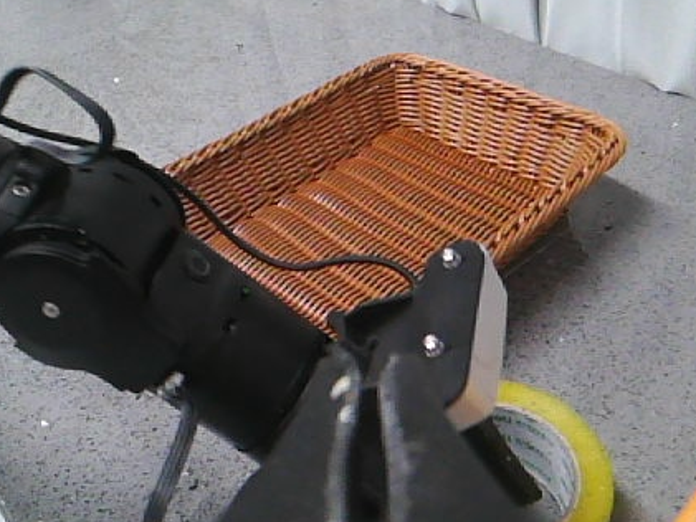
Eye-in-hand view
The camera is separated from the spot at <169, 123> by 76.1 cm.
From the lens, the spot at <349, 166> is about 66.0 cm away.
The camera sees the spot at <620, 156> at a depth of 54.4 cm.
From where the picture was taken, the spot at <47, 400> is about 51.7 cm away.
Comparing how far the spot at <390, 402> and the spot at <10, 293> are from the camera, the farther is the spot at <10, 293>.
